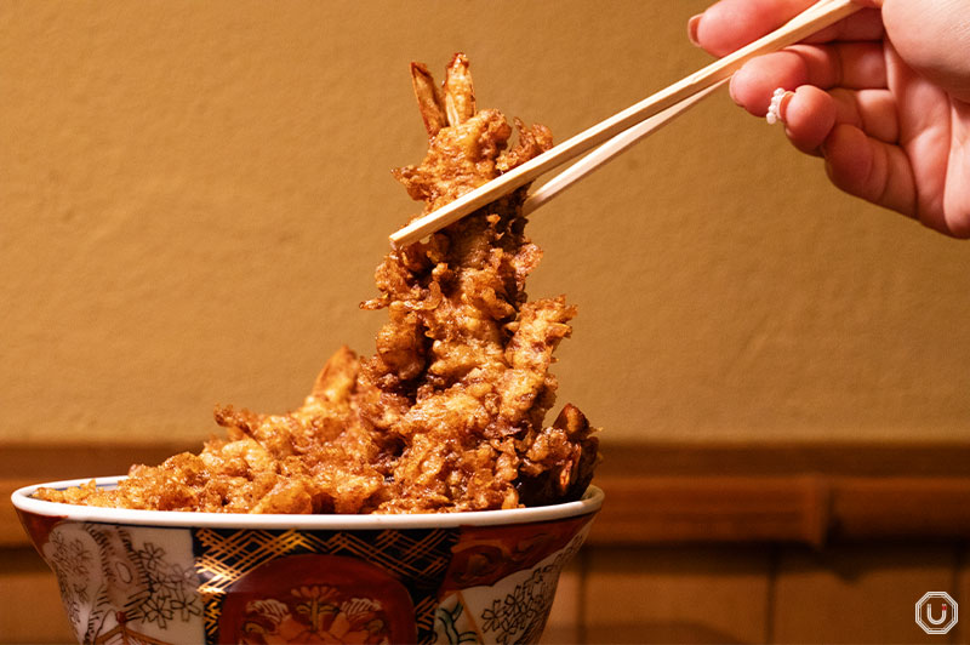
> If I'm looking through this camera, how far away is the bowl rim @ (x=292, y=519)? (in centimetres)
Approximately 36.1 cm
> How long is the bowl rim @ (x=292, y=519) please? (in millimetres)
Approximately 160 mm
